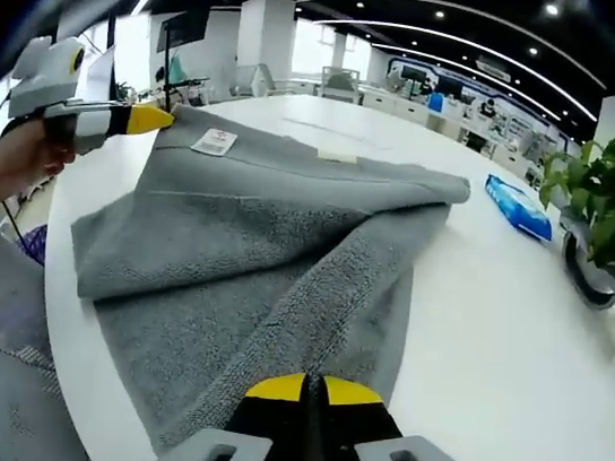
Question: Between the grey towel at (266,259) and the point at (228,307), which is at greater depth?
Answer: The grey towel at (266,259)

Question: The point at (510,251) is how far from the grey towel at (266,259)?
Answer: Approx. 31.2 centimetres

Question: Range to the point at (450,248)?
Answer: Approx. 21.9 centimetres

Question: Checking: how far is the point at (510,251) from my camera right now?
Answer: Approx. 23.7 centimetres

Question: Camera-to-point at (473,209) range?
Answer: Approx. 31.0 centimetres

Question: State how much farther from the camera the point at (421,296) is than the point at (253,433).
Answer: Approx. 11.1 centimetres

